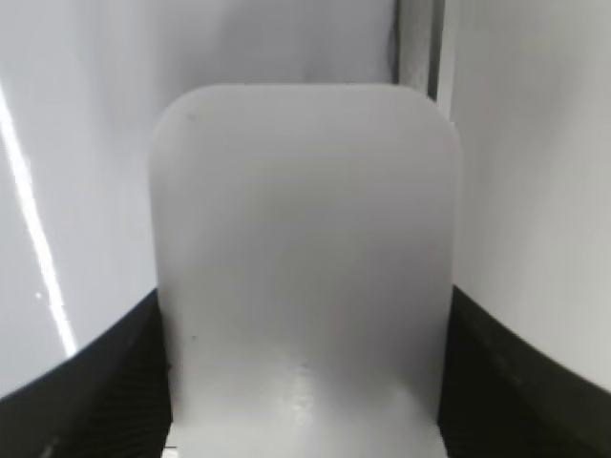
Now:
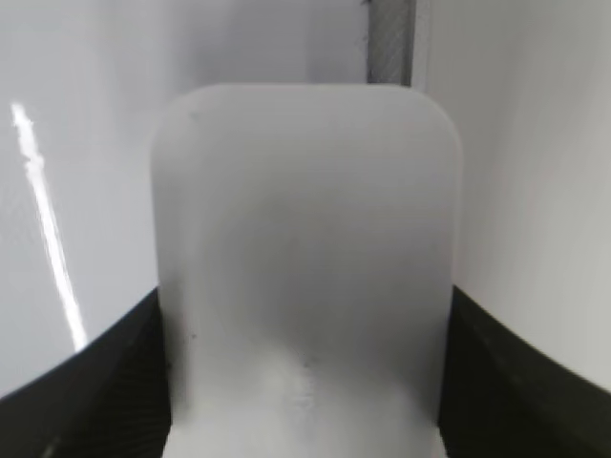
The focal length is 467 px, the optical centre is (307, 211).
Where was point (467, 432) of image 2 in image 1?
on the gripper
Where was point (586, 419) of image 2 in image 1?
on the gripper
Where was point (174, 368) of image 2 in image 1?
on the gripper
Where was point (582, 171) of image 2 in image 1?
out of view
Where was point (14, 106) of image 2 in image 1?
out of view
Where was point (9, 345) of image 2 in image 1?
out of view
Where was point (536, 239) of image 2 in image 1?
out of view
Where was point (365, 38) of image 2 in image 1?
out of view
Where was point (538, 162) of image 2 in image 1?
out of view
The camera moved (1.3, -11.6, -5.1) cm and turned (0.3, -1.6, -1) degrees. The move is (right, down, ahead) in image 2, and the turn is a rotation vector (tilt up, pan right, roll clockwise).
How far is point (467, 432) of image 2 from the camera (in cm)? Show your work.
In image 1: it moves with the camera, so can't triangulate
Depth by eye ≈ 8.9 cm
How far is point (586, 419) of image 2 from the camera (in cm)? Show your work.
In image 1: it moves with the camera, so can't triangulate
Depth by eye ≈ 6.3 cm
